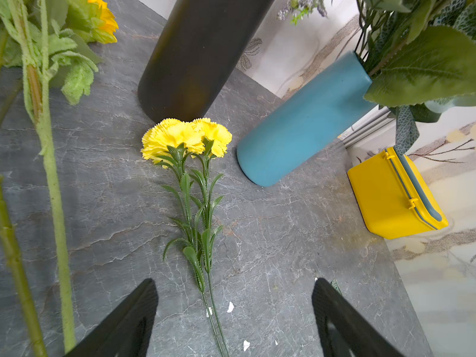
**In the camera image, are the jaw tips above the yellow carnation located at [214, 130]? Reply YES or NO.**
NO

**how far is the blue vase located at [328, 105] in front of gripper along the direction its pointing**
0.191 metres

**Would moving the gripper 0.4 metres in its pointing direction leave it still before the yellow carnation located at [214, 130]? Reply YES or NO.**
NO

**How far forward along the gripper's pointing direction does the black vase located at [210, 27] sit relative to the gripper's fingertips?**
0.170 metres

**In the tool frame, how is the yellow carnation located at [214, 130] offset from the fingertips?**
left by 0.021 metres; up by 0.024 metres; forward by 0.176 metres

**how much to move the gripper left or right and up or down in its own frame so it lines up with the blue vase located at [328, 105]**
right by 0.116 metres; up by 0.050 metres

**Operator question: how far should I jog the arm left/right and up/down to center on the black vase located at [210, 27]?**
left by 0.021 metres; up by 0.120 metres

